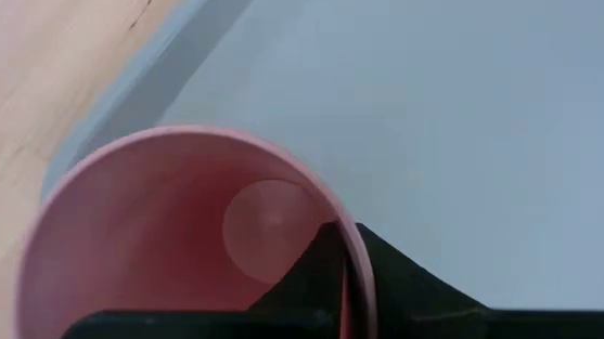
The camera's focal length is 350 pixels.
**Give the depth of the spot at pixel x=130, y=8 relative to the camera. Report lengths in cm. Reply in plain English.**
The distance between the lens and the spot at pixel x=130, y=8 is 19.7 cm.

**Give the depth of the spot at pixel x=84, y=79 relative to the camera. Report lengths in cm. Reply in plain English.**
The distance between the lens and the spot at pixel x=84, y=79 is 19.2 cm.

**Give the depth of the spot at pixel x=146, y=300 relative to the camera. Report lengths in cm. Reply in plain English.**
The distance between the lens and the spot at pixel x=146, y=300 is 12.1 cm.

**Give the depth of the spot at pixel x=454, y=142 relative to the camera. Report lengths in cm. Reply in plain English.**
The distance between the lens and the spot at pixel x=454, y=142 is 21.5 cm.

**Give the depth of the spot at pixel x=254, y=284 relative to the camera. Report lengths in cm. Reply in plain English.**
The distance between the lens and the spot at pixel x=254, y=284 is 16.8 cm.

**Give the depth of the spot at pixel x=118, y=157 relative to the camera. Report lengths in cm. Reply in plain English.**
The distance between the lens and the spot at pixel x=118, y=157 is 9.5 cm.

